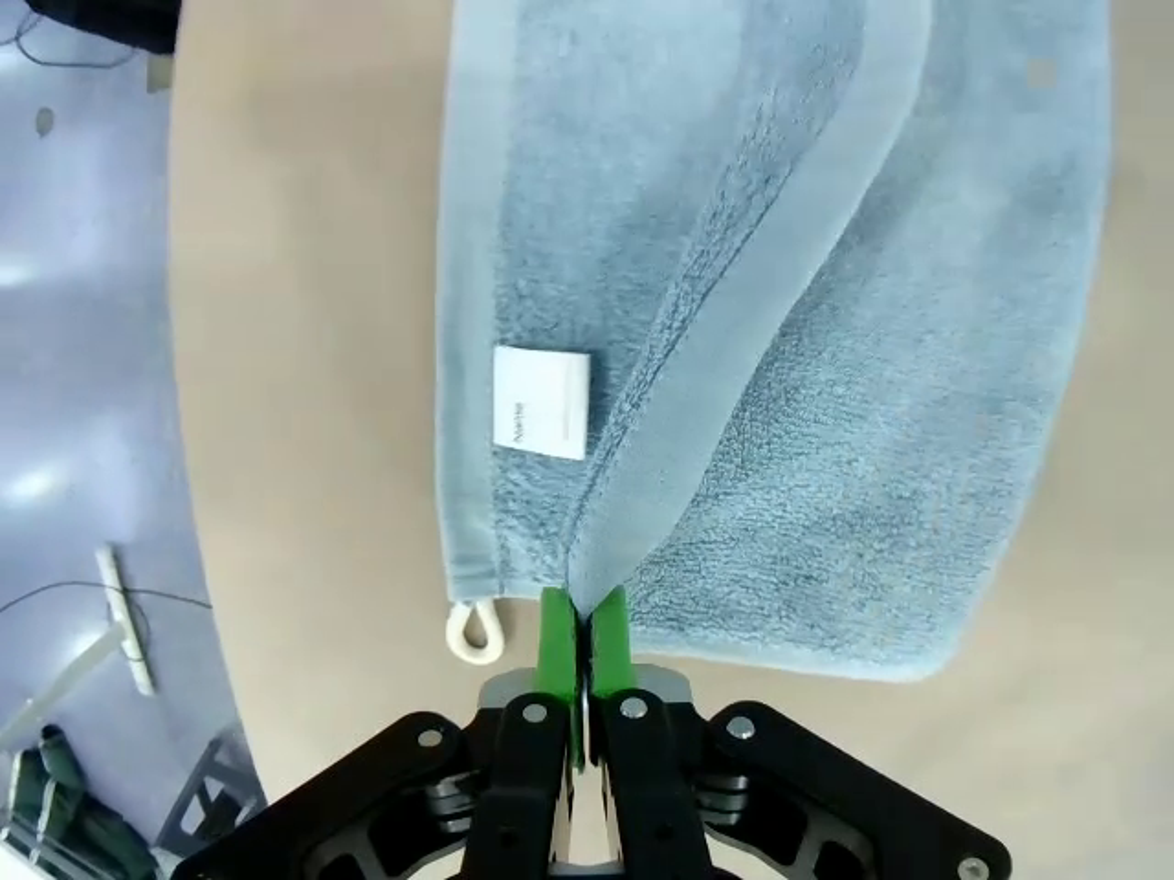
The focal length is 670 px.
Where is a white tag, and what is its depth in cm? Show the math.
Location: (540, 385)
Edges: (541, 351), (541, 453)
Apparent size = 453 - 351 = 102 px
Actual size: about 3.2 cm
Depth = focal length * actual size / apparent size = 670 * 3.2 / 102 = 21.0 cm
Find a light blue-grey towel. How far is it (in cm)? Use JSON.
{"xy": [804, 220], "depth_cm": 16.5}
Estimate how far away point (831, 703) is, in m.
0.224
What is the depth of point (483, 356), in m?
0.199
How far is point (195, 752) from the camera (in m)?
1.713
